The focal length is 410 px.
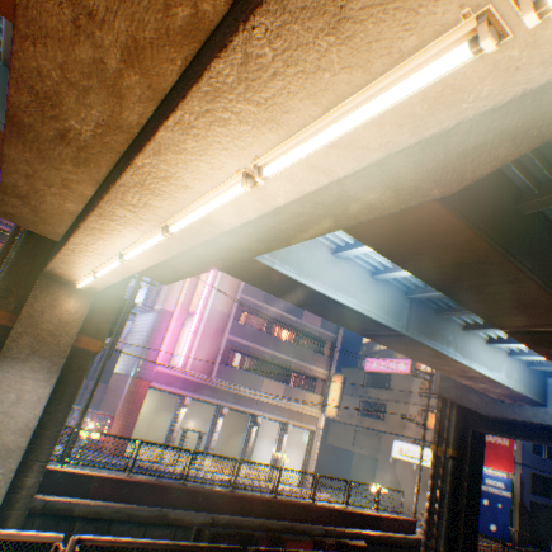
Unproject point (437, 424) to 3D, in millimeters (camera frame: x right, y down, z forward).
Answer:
(9164, 8367, 22711)

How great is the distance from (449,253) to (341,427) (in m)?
40.6

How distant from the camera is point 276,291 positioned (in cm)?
1278

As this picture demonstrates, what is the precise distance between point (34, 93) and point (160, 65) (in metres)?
2.02

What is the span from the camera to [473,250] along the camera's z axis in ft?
23.6

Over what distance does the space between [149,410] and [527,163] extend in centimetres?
3250

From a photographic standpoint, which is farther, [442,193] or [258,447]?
[258,447]

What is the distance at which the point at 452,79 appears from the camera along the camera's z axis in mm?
2448

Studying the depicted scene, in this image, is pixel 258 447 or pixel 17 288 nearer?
pixel 17 288

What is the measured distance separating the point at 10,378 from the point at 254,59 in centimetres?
1156

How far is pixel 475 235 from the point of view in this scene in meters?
6.72

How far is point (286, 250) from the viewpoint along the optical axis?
11203 millimetres

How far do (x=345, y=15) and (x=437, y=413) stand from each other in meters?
24.4

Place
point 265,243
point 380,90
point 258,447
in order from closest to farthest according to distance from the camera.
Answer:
point 380,90
point 265,243
point 258,447

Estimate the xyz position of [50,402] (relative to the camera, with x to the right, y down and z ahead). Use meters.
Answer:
(-6.30, 3.55, 11.87)

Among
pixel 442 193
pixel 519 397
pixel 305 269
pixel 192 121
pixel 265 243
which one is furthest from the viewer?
pixel 519 397

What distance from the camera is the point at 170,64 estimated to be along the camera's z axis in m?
3.86

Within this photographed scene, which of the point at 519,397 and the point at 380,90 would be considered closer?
the point at 380,90

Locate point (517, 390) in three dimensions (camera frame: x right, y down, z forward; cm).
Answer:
(1050, 494, 1721)

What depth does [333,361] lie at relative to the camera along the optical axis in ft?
113

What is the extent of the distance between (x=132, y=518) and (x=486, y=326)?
1436cm

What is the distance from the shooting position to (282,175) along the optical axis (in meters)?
3.98

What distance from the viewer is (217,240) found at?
776 cm
